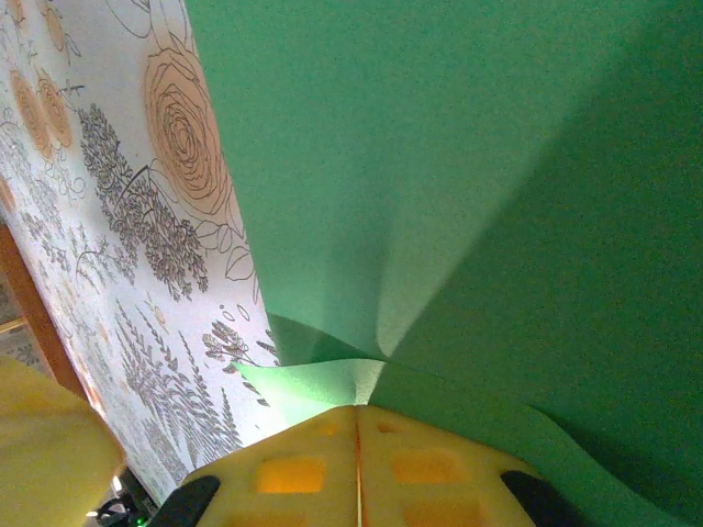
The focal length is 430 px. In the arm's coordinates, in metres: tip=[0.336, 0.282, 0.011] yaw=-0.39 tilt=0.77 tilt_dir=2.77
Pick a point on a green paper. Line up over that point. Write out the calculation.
Green paper: pixel (439, 165)
Where the gripper would land: (363, 424)
Error right in the image ≈ 0.016 m
Error up in the image ≈ 0.059 m
Image right, in the arm's axes = (cos(yaw), sin(yaw)) = (cos(-0.39), sin(-0.39)) = (0.925, -0.380)
Image up, in the arm's axes = (-sin(yaw), cos(yaw)) = (0.380, 0.925)
Move = error right · image right + error up · image up = 0.016 · (0.925, -0.380) + 0.059 · (0.380, 0.925) = (0.037, 0.048) m
Goal = tip + move = (0.336, 0.282) + (0.037, 0.048) = (0.373, 0.330) m
Length of the move = √(0.037² + 0.048²) = 0.061 m
Already lined up (within 0.02 m)? 0.061 ≥ 0.02, so no
